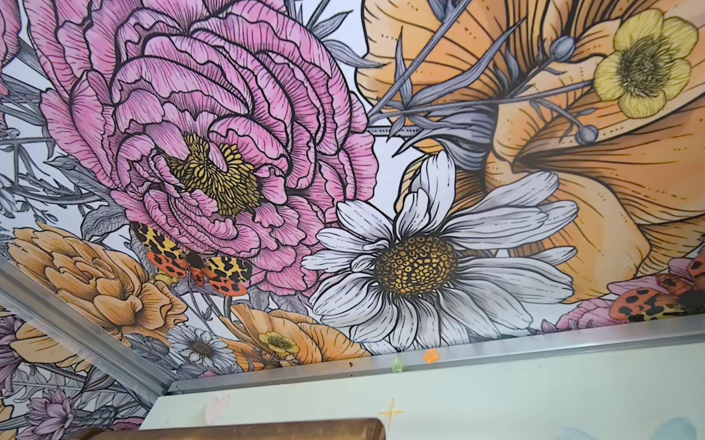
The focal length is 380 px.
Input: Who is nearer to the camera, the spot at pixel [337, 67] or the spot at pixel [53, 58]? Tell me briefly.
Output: The spot at pixel [337, 67], by the look of it.
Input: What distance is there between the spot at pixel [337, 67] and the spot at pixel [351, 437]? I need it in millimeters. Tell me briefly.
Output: I get 246 mm.
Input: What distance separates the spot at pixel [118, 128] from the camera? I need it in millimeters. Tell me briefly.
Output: Close to 404 mm.
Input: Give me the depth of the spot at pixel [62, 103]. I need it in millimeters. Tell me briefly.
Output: That's 405 mm.
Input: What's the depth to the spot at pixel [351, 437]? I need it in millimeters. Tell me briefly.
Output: Maybe 154 mm.
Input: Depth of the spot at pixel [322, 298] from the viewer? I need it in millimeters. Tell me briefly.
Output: 485 mm or so.
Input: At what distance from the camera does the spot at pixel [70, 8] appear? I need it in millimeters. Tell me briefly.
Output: It's roughly 342 mm from the lens.
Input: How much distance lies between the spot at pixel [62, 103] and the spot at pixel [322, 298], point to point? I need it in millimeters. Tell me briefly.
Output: I get 321 mm.
